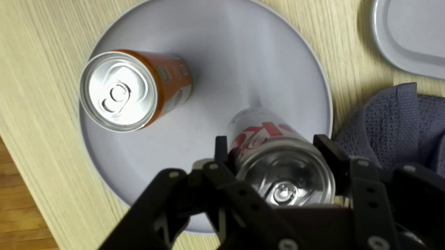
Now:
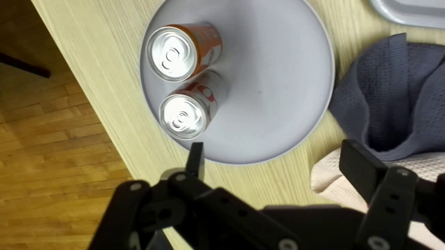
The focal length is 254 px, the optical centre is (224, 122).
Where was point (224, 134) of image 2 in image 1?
hidden
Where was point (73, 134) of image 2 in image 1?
[1, 171]
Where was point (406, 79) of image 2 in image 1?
[417, 136]
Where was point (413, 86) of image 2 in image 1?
[424, 145]
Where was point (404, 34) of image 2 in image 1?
[414, 83]
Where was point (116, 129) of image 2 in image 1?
[40, 180]
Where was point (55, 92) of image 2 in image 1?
out of view
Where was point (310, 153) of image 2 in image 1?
hidden
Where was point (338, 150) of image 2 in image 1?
hidden
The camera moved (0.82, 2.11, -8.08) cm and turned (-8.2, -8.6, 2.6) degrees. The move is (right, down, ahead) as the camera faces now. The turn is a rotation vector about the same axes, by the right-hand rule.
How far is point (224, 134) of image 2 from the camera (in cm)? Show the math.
Match in image 1: hidden, so can't triangulate
Depth by eye: about 39.2 cm
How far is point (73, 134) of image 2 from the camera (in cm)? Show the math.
Match in image 1: (1, 171)
Lens distortion: small
Corrected for the turn = (1, 171) rotated by (8.2, 8.6, -2.6) degrees = (66, 139)
Shift in x = 66 - 73 = -7 px, too small to triangulate
Depth by eye: about 140.3 cm
